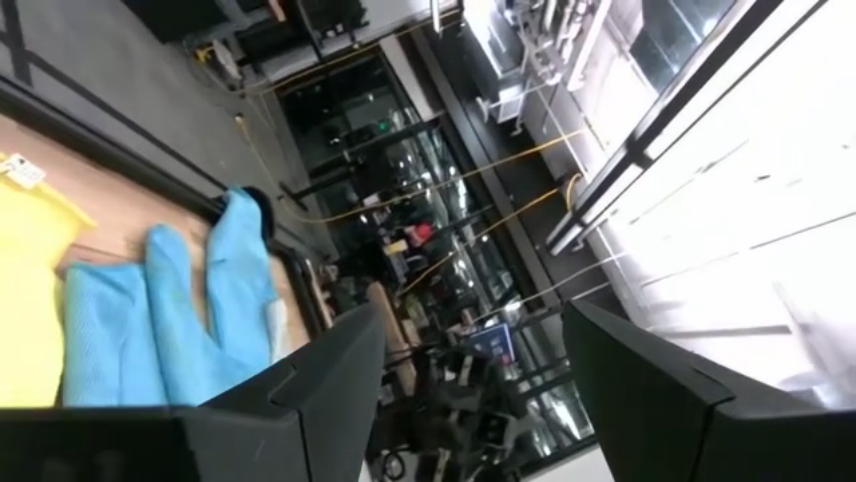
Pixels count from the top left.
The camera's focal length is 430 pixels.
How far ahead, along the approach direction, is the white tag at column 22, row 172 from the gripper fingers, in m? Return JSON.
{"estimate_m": 0.195}

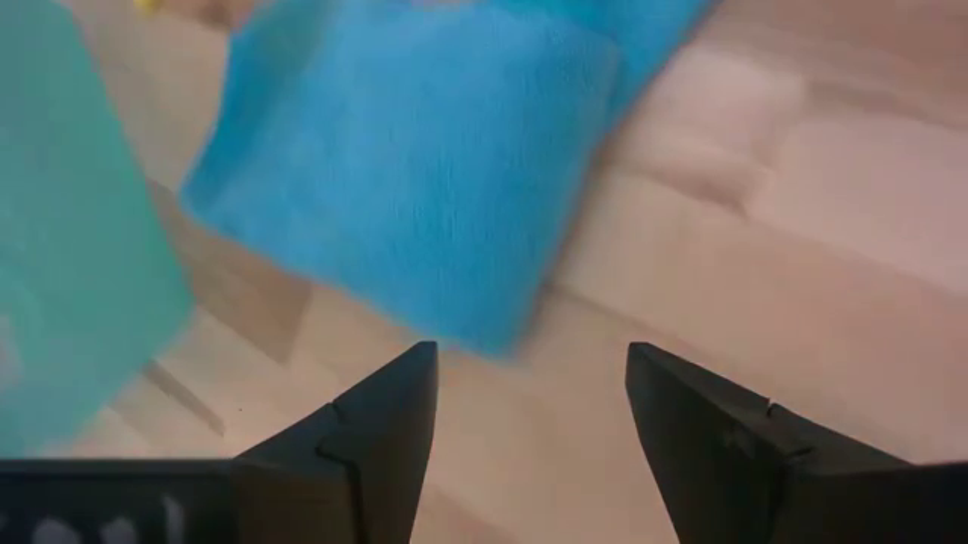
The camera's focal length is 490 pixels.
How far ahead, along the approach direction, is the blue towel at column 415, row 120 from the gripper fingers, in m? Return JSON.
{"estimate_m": 0.069}

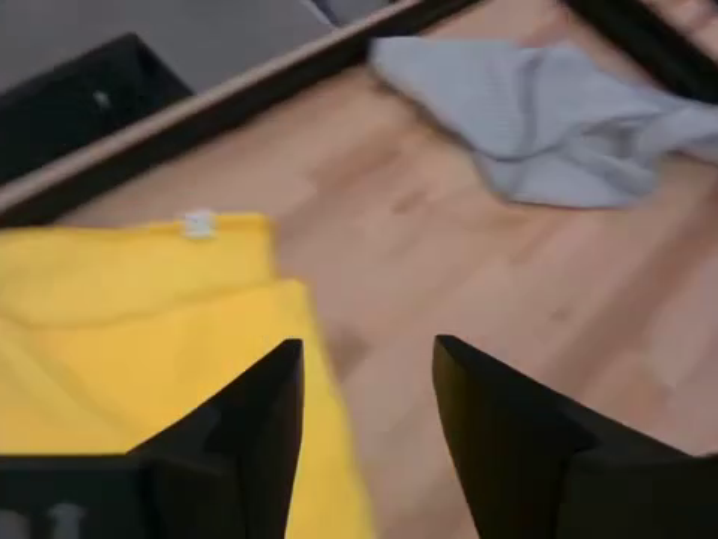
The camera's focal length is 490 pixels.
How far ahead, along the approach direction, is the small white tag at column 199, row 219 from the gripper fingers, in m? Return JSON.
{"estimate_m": 0.267}

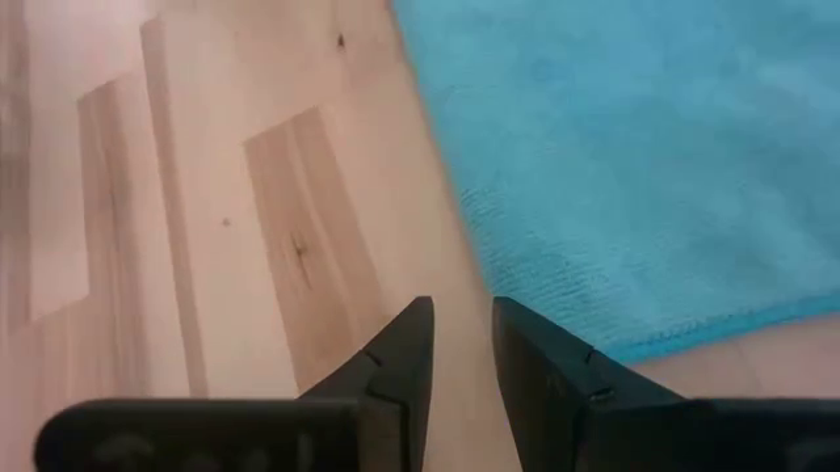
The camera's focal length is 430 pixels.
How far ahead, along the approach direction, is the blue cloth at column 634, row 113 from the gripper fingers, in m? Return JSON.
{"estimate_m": 0.051}

